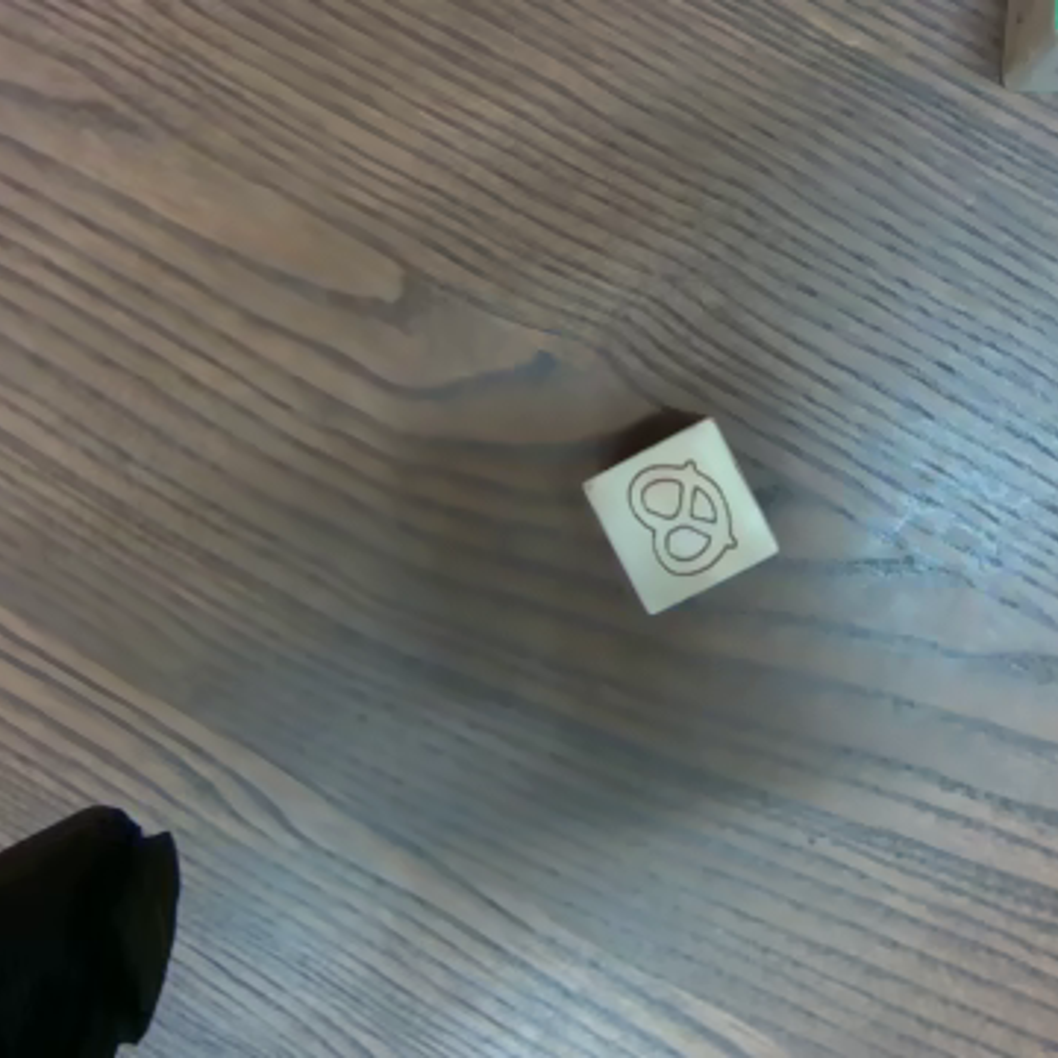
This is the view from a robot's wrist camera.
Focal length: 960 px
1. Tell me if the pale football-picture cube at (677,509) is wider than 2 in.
no
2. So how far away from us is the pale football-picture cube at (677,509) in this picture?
approx. 7.5 in
